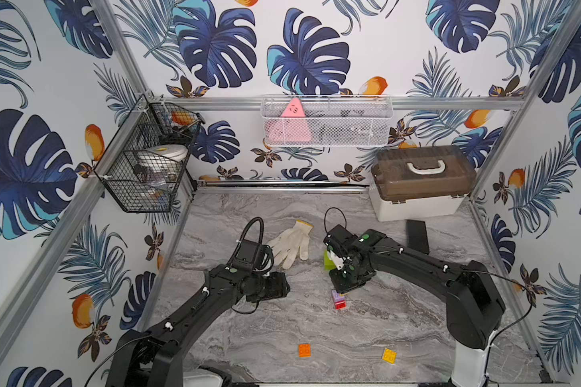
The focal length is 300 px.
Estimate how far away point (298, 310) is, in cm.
91.9
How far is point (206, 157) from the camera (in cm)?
120.0
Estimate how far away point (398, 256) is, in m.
0.591
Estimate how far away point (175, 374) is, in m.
0.434
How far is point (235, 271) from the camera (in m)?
0.634
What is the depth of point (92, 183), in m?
0.703
